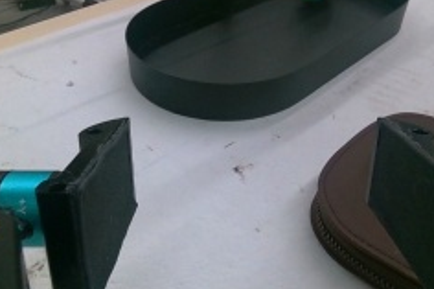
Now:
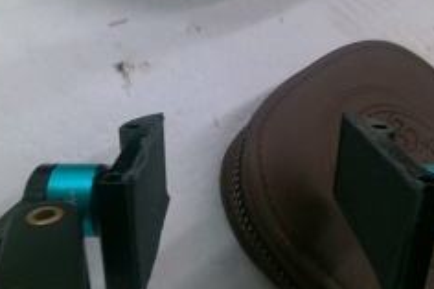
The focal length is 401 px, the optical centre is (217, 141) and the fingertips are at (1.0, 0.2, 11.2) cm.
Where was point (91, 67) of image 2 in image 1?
[219, 172]
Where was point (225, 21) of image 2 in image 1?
[295, 127]
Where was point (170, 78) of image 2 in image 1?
[267, 169]
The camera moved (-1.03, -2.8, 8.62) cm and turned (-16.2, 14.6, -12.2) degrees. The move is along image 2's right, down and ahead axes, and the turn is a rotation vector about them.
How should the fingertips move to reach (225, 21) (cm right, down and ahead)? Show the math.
Match in image 1: (295, 127)
Lens distortion: small
With the camera's turn undone = (295, 127) rotated by (16.2, -14.6, 12.2) degrees = (207, 17)
Disparity in x = 207 - 225 = -18 px
Pixels from centre = 207 - 217 = -10 px
Depth = (focal length * move right - pixels from centre * move ahead) / disparity = (401 * (-1.03) - (-10) * 8.62) / (-18) = (-413.03 - (-86.2)) / (-18) = -326.83 / (-18) = 18.2 cm
Right of the camera = (x - centre x) * depth / focal length = (225 - 217) * 18.2 / 401 = 0.4 cm
Down from the camera = (y - centre y) * depth / focal length = (21 - 141) * 18.2 / 401 = -5.4 cm
Offset = (right, down, depth) - fingertips = (0.4, -5.4, 18.2) - (1.0, 0.2, 11.2) = (-0.6, -5.6, 7.0) cm
Between the fingers? no
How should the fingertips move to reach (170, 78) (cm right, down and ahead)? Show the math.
Match in image 1: (267, 169)
Lens distortion: small
With the camera's turn undone = (267, 169) rotated by (16.2, -14.6, 12.2) degrees = (169, 54)
Disparity in y = 54 - 78 = -24 px
Pixels from centre = 54 - 141 = -87 px
Depth = (focal length * move down - pixels from centre * move ahead) / disparity = (401 * (-2.8) - (-87) * 8.62) / (-24) = (-1122.8 - (-749.94)) / (-24) = -372.86 / (-24) = 15.5 cm
Right of the camera = (x - centre x) * depth / focal length = (170 - 217) * 15.5 / 401 = -1.8 cm
Down from the camera = (y - centre y) * depth / focal length = (78 - 141) * 15.5 / 401 = -2.4 cm
Offset = (right, down, depth) - fingertips = (-1.8, -2.4, 15.5) - (1.0, 0.2, 11.2) = (-2.8, -2.6, 4.3) cm
Between the fingers? no
